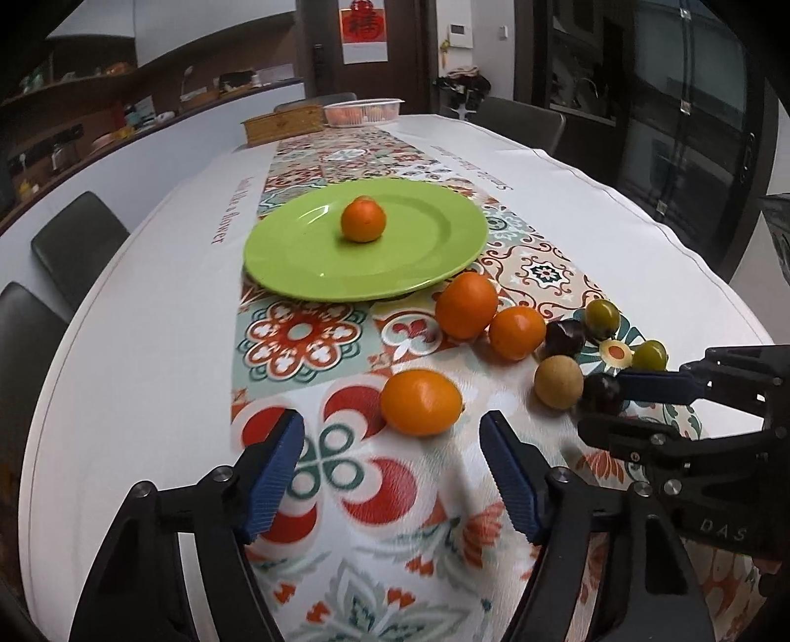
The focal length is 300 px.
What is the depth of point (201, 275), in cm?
25.8
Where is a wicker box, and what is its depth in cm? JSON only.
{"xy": [300, 121], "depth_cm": 74.0}
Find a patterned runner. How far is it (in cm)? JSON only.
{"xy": [390, 540], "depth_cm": 11.0}
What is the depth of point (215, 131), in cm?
128.8
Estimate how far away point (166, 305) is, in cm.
23.0
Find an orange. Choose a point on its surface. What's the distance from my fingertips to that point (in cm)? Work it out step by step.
Where the fingertips would meet: at (390, 414), depth ~ 13.1 cm
Orange: at (420, 402), depth ~ 12.9 cm
Ahead = object depth - fingertip depth = 12.9 - 13.1 = -0.2 cm
Right of the fingertips ~ 1.3 cm
Down from the fingertips ~ -0.6 cm
Total distance = sqrt(ahead**2 + right**2 + down**2) = sqrt((-0.2)**2 + 1.3**2 + (-0.6)**2) = 1.4 cm
